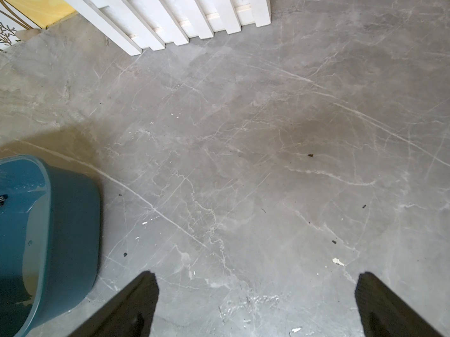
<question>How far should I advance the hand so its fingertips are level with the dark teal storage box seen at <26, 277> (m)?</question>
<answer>Something like 0.114 meters.</answer>
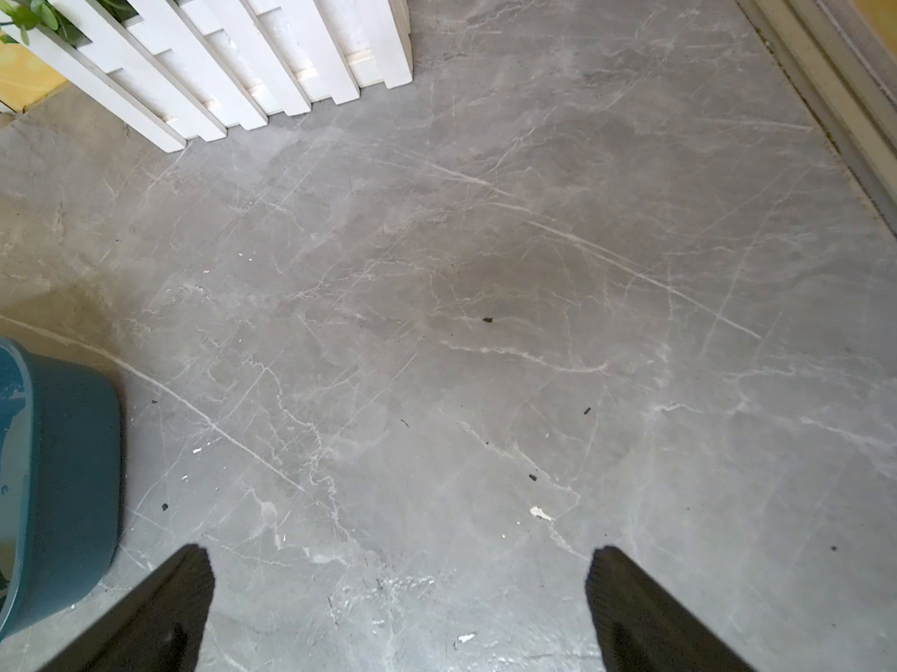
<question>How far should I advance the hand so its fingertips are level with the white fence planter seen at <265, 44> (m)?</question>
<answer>Something like 0.222 meters.</answer>
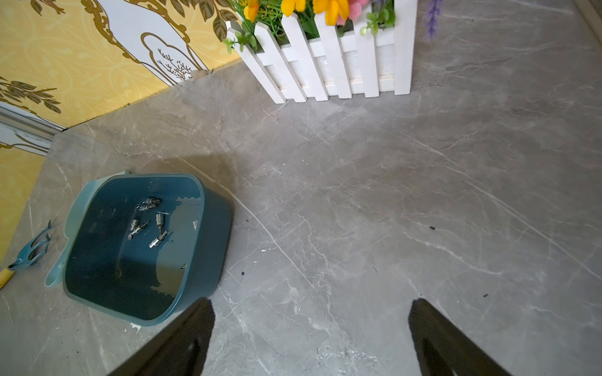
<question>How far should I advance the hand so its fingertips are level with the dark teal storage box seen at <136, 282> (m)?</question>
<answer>Something like 0.173 meters.</answer>
